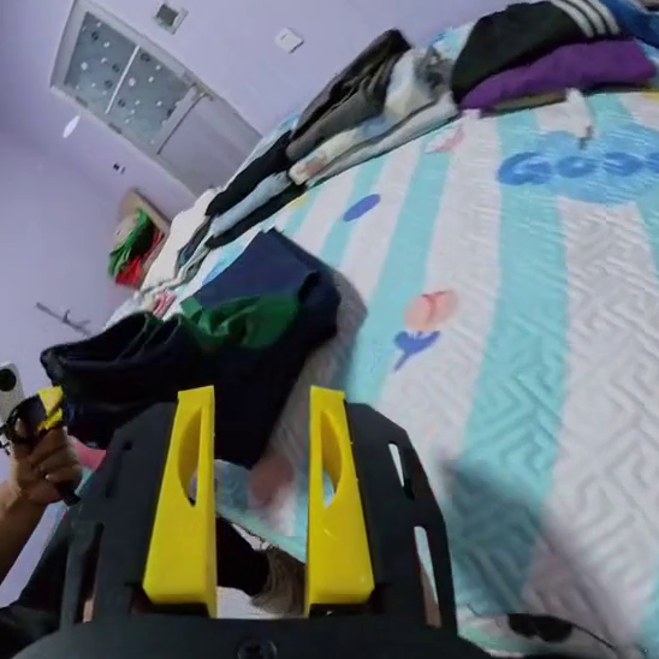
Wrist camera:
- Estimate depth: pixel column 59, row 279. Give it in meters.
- It's about 2.07 metres away.
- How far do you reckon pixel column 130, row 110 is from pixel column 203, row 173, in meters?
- 0.63 metres
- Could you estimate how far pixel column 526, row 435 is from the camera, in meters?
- Looks like 0.18 metres.
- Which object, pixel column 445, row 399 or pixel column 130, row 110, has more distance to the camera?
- pixel column 130, row 110
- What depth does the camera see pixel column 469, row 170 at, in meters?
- 0.39 metres.
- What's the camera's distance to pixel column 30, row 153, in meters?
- About 1.93 metres.
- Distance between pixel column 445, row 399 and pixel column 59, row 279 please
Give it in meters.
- Around 2.84 metres, point to point.
